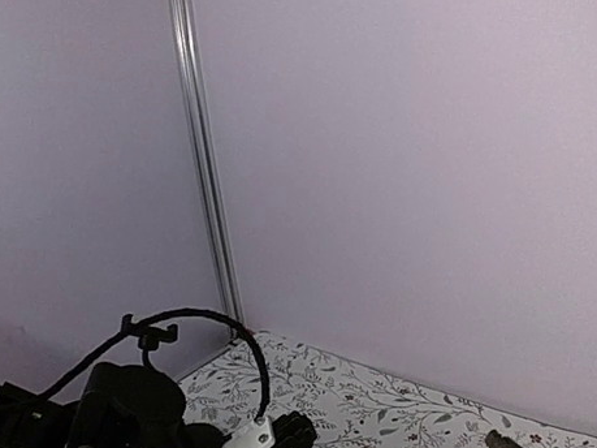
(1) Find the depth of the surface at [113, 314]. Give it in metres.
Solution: 0.762m.
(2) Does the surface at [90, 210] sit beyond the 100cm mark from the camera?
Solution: No.
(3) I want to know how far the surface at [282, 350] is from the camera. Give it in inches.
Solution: 34.0in.
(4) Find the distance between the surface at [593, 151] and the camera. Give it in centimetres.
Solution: 44.4cm.
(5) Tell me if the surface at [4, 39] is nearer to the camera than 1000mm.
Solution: Yes.
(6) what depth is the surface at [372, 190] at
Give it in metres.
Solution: 0.668m.
